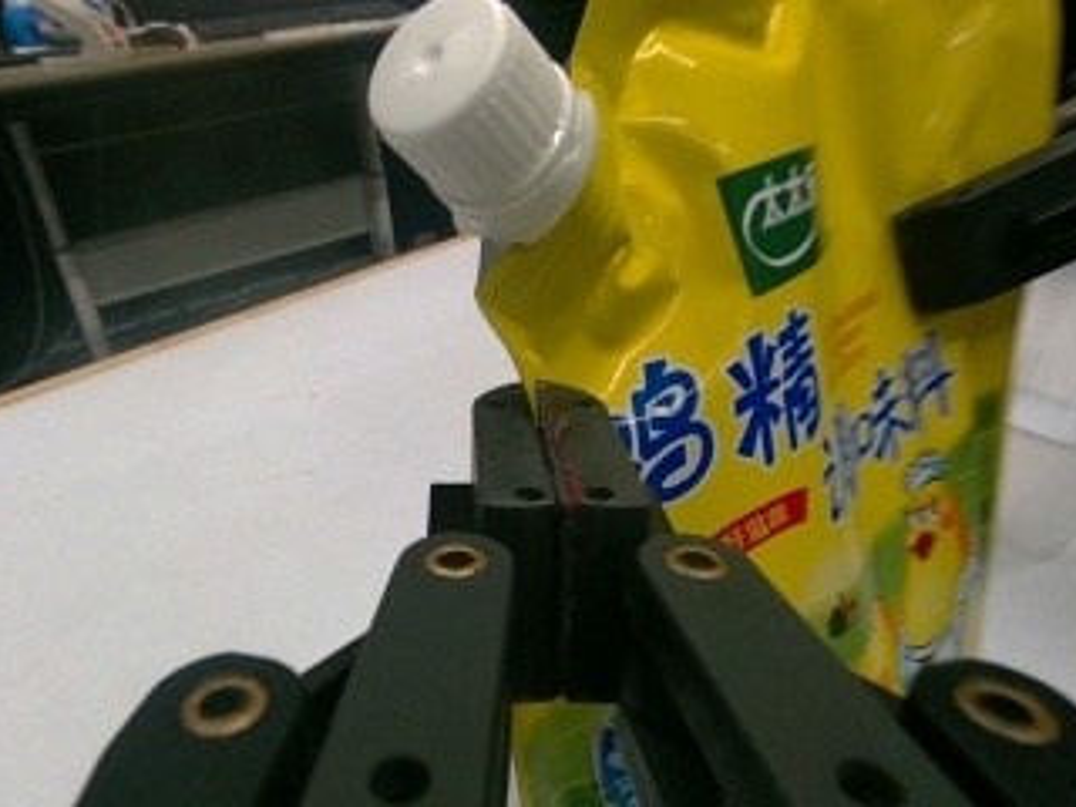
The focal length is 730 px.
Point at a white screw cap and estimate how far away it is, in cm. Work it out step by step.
Pixel: (472, 105)
Opposite edges: (421, 175), (550, 58)
Span in pixels = √((550 − 421)² + (175 − 58)²) = 174 px
Actual span ≈ 2.2 cm
Distance from the camera = focal length × actual span / span in pixels = 730 × 2.2 / 174 = 9.2 cm
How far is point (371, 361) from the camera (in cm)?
43.6
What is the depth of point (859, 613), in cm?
15.4
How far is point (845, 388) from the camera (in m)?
0.143
